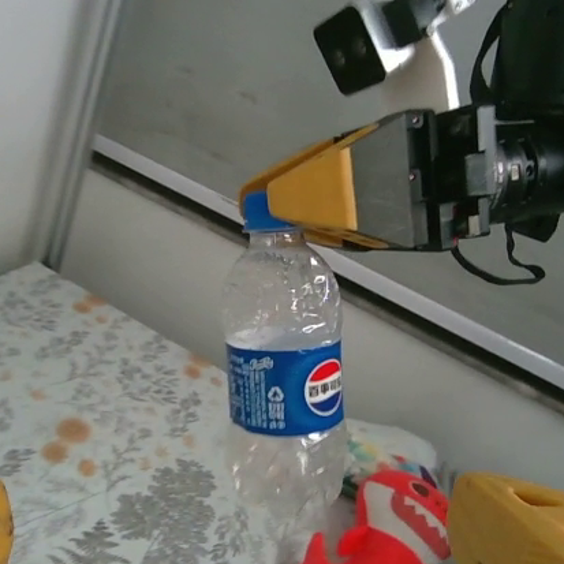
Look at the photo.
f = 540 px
the upright Pepsi bottle at pixel x=286, y=385 ahead of fingertips along the gripper's pointing direction (inches):
5.3
lateral correction for the upright Pepsi bottle at pixel x=286, y=385:
right
